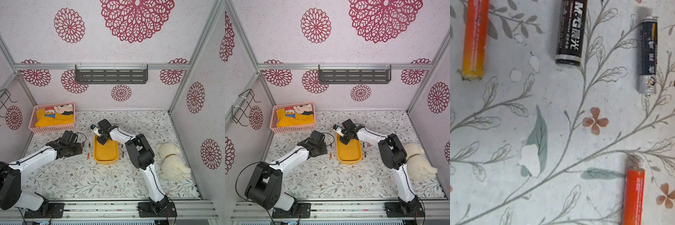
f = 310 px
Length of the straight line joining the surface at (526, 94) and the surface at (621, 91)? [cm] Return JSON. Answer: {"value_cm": 5.5}
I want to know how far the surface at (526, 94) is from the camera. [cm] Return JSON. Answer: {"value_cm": 17.1}
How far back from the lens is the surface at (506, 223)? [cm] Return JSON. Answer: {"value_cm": 17.1}
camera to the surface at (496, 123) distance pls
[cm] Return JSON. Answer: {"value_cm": 16.8}
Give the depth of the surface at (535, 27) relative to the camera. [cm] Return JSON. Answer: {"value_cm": 17.0}
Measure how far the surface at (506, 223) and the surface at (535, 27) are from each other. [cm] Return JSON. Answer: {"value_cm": 9.8}
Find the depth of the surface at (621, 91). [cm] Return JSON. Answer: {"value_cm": 18.3}
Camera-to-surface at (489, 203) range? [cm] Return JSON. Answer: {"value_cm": 16.9}
